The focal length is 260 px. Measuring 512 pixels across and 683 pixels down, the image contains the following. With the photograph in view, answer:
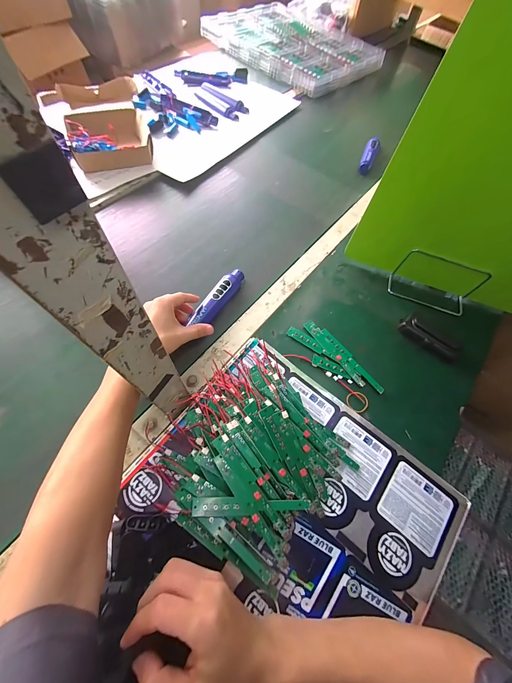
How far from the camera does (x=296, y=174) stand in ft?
2.332

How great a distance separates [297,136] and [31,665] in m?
1.038

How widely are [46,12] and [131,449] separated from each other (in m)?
2.190

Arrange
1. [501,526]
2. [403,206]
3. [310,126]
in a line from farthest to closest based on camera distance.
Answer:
[310,126]
[501,526]
[403,206]

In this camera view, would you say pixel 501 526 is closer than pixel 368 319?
No

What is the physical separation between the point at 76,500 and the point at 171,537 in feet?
0.500

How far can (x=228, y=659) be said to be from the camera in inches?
8.31

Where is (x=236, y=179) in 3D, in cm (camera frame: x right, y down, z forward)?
(-5.0, -41.5, 67.2)

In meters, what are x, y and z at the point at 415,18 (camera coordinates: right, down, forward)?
(0.809, -1.637, 1.326)

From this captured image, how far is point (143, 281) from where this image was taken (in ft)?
1.605

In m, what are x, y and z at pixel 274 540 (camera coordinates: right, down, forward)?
(0.021, 0.231, 0.303)

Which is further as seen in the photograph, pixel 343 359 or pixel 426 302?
pixel 426 302

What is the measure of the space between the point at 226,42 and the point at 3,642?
1.530 meters

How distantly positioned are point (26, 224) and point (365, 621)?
425 mm

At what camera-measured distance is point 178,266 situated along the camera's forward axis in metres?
0.526

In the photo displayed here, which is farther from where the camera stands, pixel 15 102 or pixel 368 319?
pixel 368 319

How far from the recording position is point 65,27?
1.369 metres

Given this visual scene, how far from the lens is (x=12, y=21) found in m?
1.230

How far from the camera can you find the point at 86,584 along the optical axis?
20.4cm

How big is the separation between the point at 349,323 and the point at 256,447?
288 mm

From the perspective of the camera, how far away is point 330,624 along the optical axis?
0.877ft

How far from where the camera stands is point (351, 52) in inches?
41.25

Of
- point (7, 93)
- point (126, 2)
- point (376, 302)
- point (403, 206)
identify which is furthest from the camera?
point (126, 2)
